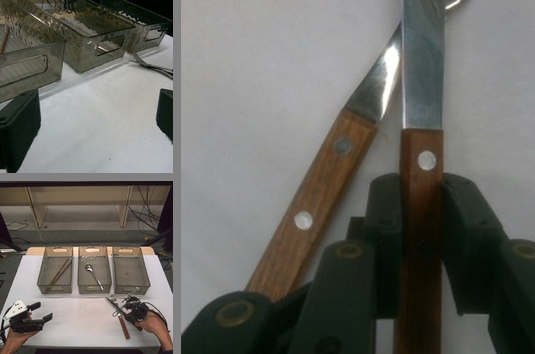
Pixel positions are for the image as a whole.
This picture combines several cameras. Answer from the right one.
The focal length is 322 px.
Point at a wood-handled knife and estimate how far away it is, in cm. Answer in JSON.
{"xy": [317, 200], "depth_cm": 10.3}
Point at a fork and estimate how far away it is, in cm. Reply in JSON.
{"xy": [422, 158], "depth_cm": 8.2}
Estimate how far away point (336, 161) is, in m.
0.102
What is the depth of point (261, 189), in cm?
11.7
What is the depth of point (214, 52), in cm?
11.5
